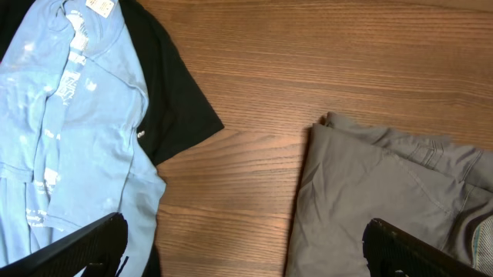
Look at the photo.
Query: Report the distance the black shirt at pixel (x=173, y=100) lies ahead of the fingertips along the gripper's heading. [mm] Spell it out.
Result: three hundred six millimetres
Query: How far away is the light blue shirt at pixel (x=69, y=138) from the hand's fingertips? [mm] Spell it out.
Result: three hundred fifty-three millimetres
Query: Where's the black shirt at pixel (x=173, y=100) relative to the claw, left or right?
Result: left
